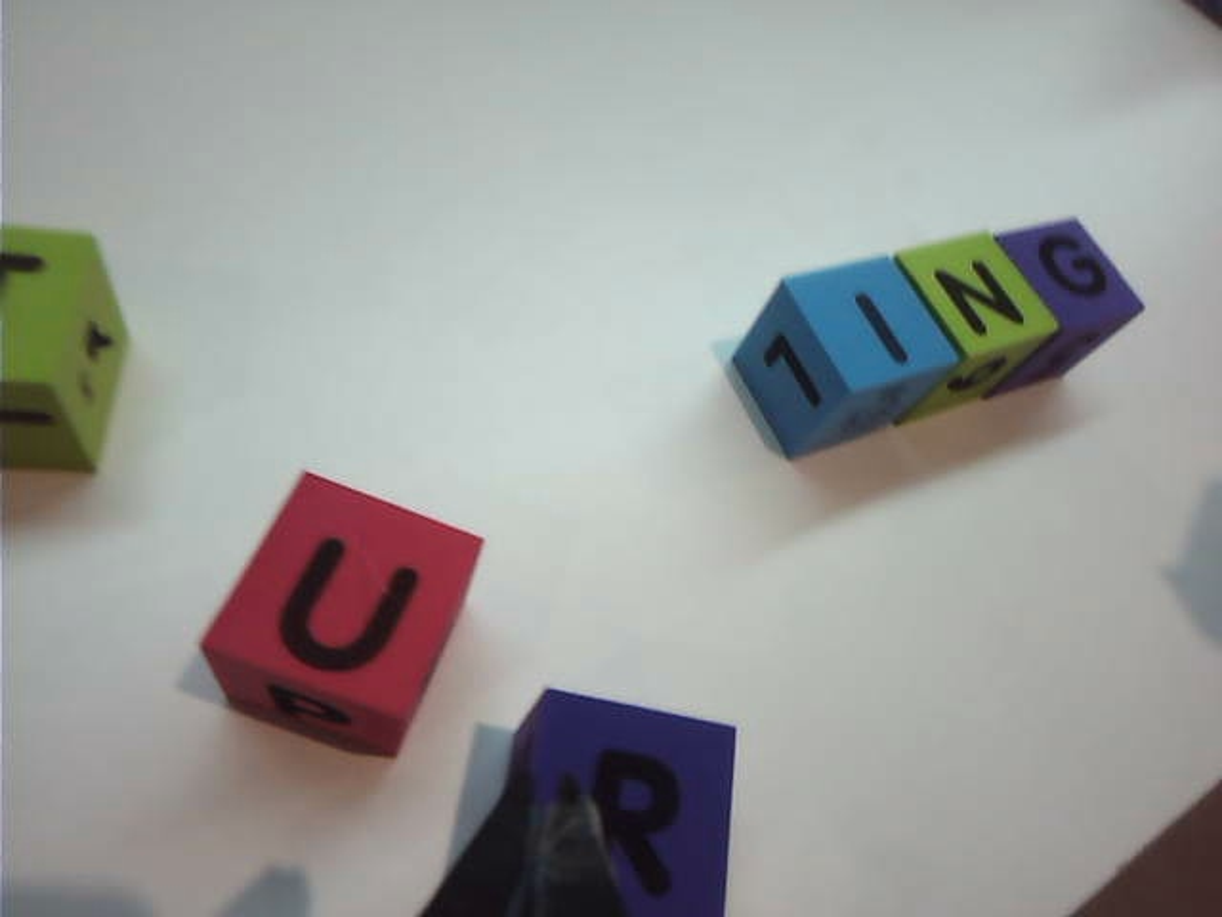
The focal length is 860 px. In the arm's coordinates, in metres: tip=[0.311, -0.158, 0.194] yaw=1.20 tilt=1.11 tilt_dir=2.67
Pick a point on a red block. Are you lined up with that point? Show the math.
Red block: at (325, 640)
Where the gripper would land if lowered straight down: below the image
Offset right in the image ≈ -0.043 m
Offset up in the image ≈ 0.057 m
Image right, in the arm's axes = (cos(yaw), sin(yaw)) = (cos(1.20), sin(1.20)) = (0.362, 0.932)
Image up, in the arm's axes = (-sin(yaw), cos(yaw)) = (-0.932, 0.362)
Move = offset right · image right + offset up · image up = -0.043 · (0.362, 0.932) + 0.057 · (-0.932, 0.362) = (-0.069, -0.019) m
Target = tip + move = (0.311, -0.158) + (-0.069, -0.019) = (0.242, -0.177) m
Length of the move = √((-0.069)² + (-0.019)²) = 0.072 m
Lined up (within 0.02 m)? 0.072 ≥ 0.02, so no
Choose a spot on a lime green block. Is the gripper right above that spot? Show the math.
Lime green block: at (62, 323)
Where the gripper would land if lowered straight down: below the image
Offset right in the image ≈ -0.125 m
Offset up in the image ≈ 0.133 m
Image right, in the arm's axes = (cos(yaw), sin(yaw)) = (cos(1.20), sin(1.20)) = (0.362, 0.932)
Image up, in the arm's axes = (-sin(yaw), cos(yaw)) = (-0.932, 0.362)
Move = offset right · image right + offset up · image up = -0.125 · (0.362, 0.932) + 0.133 · (-0.932, 0.362) = (-0.169, -0.068) m
Target = tip + move = (0.311, -0.158) + (-0.169, -0.068) = (0.142, -0.226) m
Length of the move = √((-0.169)² + (-0.068)²) = 0.182 m
Lined up (within 0.02 m)? 0.182 ≥ 0.02, so no
